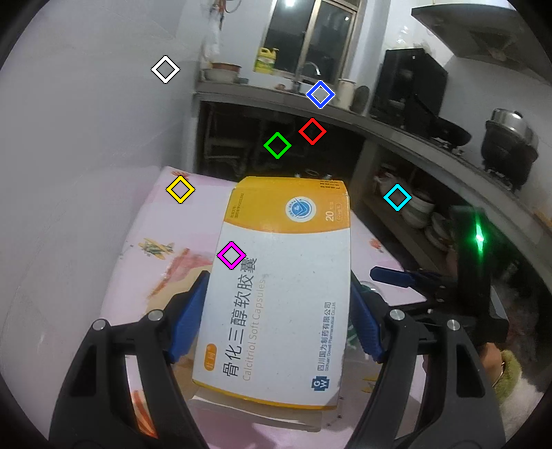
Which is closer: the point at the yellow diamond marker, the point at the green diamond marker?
The closer one is the point at the yellow diamond marker.
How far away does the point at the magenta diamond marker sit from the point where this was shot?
Roughly 11.6cm from the viewpoint.
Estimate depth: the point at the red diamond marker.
Roughly 140.2cm from the viewpoint.
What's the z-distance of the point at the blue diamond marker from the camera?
145.8cm from the camera.
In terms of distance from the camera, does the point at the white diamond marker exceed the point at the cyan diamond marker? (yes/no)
No
